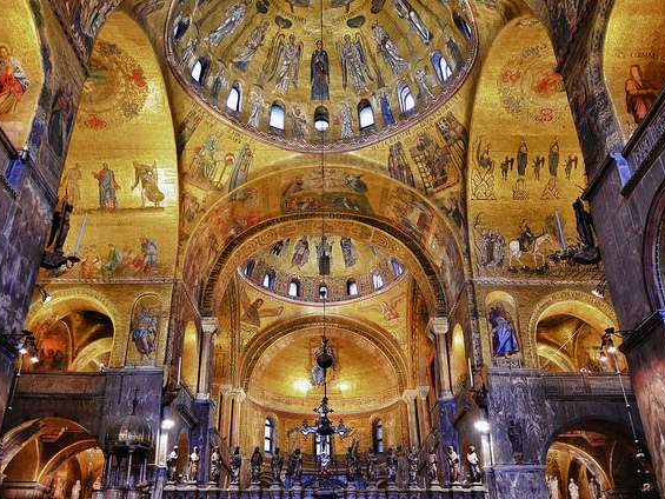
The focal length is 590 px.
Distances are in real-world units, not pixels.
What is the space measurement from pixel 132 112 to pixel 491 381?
12.7 m

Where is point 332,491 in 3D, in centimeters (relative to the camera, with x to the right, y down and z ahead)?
(0, 574, 1401)

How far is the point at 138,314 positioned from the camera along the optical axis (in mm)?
17793

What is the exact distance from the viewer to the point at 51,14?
32.2ft

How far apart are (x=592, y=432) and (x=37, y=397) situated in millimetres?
16710

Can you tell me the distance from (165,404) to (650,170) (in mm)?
13324

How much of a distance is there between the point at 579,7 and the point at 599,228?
153 inches

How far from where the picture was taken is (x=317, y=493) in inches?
549

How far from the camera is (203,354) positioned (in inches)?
822

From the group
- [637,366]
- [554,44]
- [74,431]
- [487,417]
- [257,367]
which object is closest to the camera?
[637,366]

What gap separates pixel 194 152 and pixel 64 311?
21.5 ft

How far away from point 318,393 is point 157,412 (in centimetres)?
1588

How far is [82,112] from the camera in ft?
54.6

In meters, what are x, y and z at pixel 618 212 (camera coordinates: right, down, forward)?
(4.34, -0.56, 9.04)

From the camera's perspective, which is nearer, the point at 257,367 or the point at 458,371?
the point at 458,371

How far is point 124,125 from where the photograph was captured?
17.0m

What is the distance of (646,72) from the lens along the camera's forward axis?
391 inches

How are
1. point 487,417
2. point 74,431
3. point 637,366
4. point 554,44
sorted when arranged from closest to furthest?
point 637,366 < point 554,44 < point 487,417 < point 74,431

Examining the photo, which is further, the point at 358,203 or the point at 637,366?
the point at 358,203

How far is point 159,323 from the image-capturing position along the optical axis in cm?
1768

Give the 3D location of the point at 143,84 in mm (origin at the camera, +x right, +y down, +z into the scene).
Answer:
(-5279, -4606, 16350)

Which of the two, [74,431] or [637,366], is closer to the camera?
[637,366]

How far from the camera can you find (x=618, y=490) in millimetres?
18876
